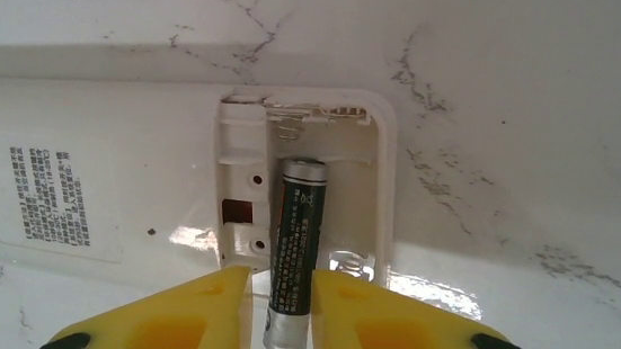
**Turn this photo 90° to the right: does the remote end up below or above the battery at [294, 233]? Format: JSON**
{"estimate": "above"}

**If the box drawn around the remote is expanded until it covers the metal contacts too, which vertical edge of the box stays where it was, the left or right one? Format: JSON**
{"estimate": "left"}

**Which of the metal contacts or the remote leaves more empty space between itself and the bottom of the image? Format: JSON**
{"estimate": "the metal contacts"}

